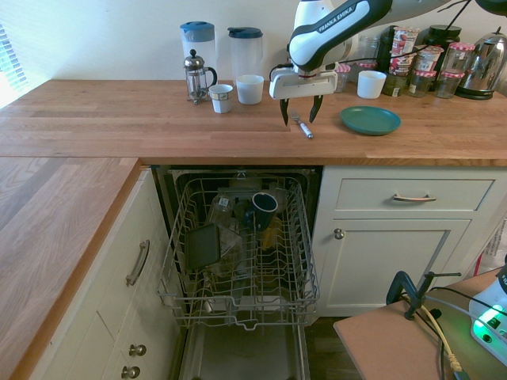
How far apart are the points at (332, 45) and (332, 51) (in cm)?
6.2
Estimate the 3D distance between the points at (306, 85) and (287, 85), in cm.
5.7
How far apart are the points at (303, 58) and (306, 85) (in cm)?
20.0
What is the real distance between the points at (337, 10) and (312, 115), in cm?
38.9
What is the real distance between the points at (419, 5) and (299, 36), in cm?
23.7
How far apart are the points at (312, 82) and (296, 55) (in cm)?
20.2
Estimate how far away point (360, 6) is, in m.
0.578
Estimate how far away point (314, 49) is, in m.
0.677
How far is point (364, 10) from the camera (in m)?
0.577
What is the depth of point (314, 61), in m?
0.696
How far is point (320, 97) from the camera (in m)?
0.944
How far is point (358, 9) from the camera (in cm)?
58.2
